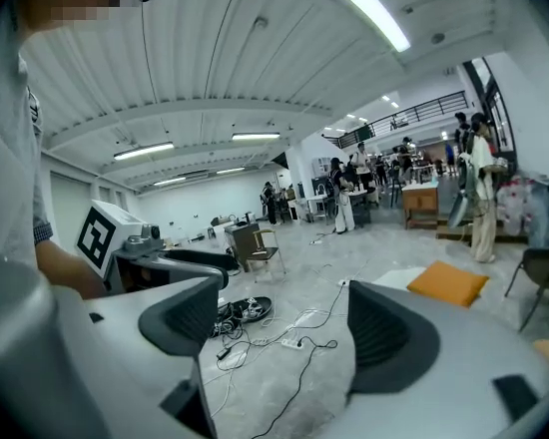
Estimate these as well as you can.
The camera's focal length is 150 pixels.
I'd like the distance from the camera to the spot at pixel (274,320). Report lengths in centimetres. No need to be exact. 130 centimetres
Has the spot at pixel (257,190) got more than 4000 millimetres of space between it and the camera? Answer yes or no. Yes
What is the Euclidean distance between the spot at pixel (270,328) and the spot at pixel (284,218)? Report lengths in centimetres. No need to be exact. 434 centimetres
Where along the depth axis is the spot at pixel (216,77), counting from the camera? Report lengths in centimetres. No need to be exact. 139 centimetres
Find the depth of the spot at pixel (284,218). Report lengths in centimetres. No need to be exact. 541 centimetres
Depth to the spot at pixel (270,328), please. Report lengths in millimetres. 1218 millimetres
